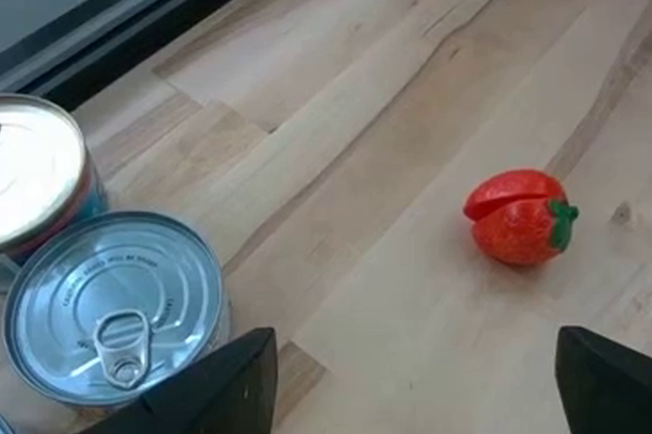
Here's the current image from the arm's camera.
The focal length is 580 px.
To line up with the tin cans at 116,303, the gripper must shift left.
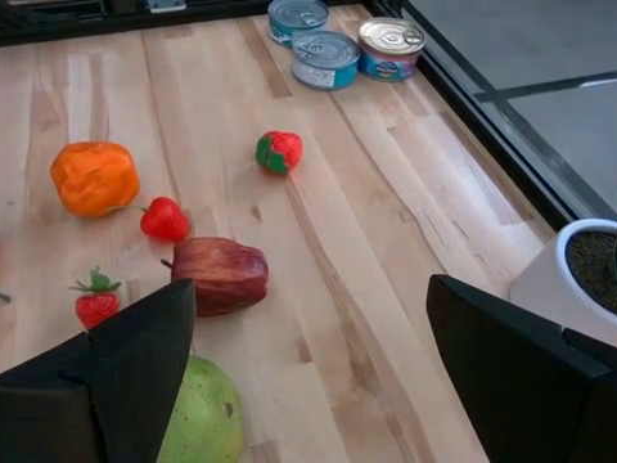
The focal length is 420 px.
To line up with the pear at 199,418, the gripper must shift left.
